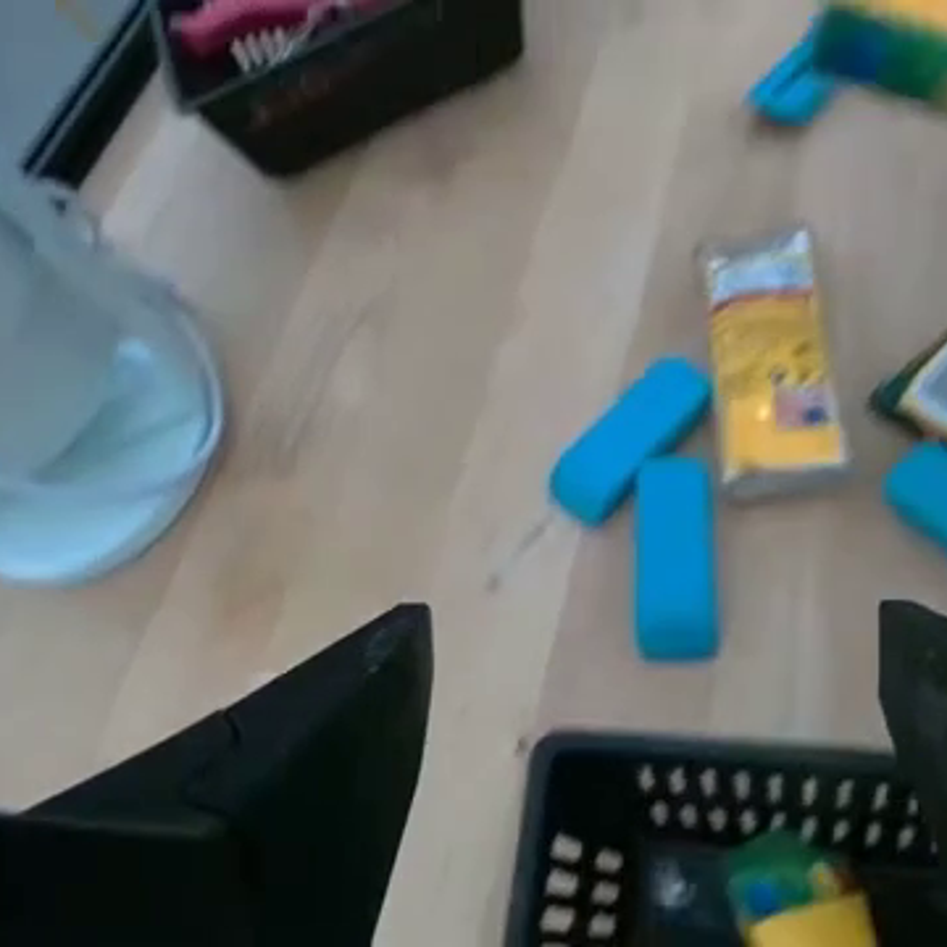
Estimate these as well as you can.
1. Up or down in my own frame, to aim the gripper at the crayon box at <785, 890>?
Go down.
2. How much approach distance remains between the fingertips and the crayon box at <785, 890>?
Around 0.049 m to go.
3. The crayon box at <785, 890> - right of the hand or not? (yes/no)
yes
